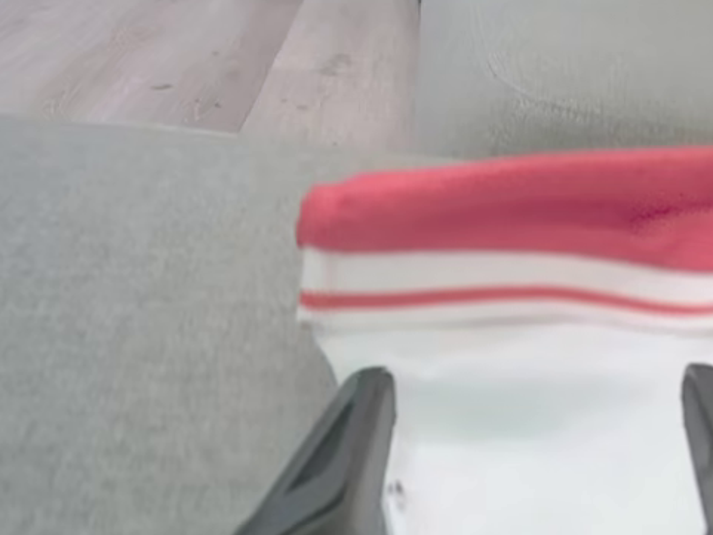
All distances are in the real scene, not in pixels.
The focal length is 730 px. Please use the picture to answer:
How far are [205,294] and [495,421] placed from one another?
9.5 cm

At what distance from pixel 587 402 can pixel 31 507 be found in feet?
0.382

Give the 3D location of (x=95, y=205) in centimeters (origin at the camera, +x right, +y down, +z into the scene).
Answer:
(-8.3, -1.9, 26.3)

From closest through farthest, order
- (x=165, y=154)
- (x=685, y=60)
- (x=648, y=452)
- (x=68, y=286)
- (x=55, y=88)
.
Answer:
(x=648, y=452), (x=68, y=286), (x=165, y=154), (x=685, y=60), (x=55, y=88)

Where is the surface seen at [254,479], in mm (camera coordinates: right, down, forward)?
(-21, 45, 160)

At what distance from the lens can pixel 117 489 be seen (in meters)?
0.158

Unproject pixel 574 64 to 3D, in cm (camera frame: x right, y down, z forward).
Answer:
(16.4, -15.6, 54.4)

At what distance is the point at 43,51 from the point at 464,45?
96.4 cm

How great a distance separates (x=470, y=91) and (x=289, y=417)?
1.502ft

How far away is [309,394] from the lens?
0.597 feet

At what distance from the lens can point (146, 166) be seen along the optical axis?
0.293 meters

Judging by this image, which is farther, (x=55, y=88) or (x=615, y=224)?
(x=55, y=88)

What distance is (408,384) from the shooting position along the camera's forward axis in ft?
0.540

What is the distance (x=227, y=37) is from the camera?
1.543m

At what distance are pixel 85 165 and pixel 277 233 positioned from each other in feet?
0.282

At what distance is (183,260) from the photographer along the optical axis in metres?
0.233

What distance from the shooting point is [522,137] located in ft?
1.723

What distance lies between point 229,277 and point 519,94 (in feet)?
1.222

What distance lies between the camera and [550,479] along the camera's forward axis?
14.9 centimetres

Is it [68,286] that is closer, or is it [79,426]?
[79,426]

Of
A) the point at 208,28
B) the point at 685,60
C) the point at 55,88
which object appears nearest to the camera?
the point at 685,60

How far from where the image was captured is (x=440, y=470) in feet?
0.507

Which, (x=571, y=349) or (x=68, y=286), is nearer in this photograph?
(x=571, y=349)
